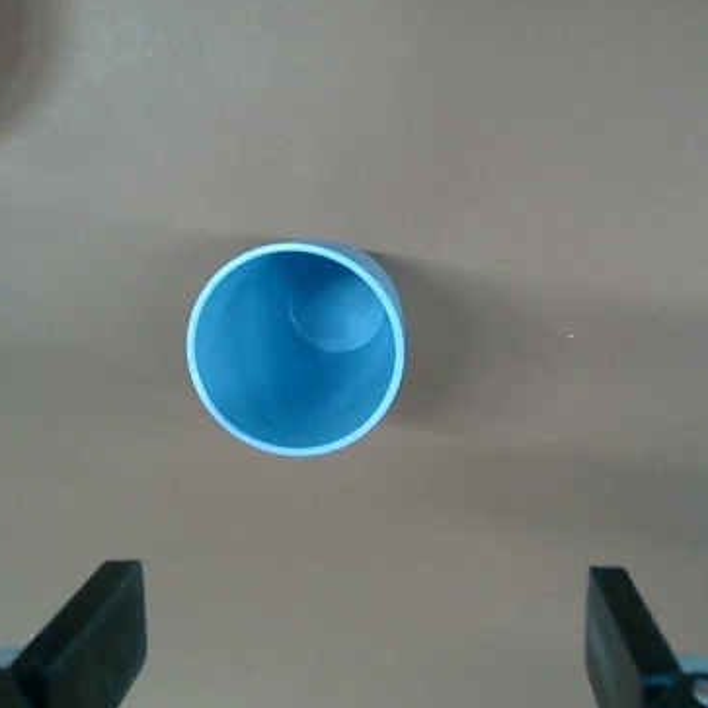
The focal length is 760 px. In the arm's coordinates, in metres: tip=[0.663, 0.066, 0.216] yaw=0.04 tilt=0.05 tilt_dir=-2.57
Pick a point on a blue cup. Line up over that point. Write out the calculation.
Blue cup: pixel (297, 324)
Going straight down, the gripper lands at: (414, 366)
Gap right in the image ~ -0.058 m
Gap up in the image ~ 0.022 m
Image right, in the arm's axes = (cos(yaw), sin(yaw)) = (cos(0.04), sin(0.04)) = (0.999, 0.040)
Image up, in the arm's axes = (-sin(yaw), cos(yaw)) = (-0.040, 0.999)
Move = gap right * image right + gap up * image up = -0.058 * (0.999, 0.040) + 0.022 * (-0.040, 0.999) = (-0.059, 0.020) m
Target = tip + move = (0.663, 0.066) + (-0.059, 0.020) = (0.604, 0.086) m
Distance to move = sqrt((-0.059)**2 + 0.020**2) = 0.062 m
Lined up before moving (within 0.02 m)? 0.062 >= 0.02, so no
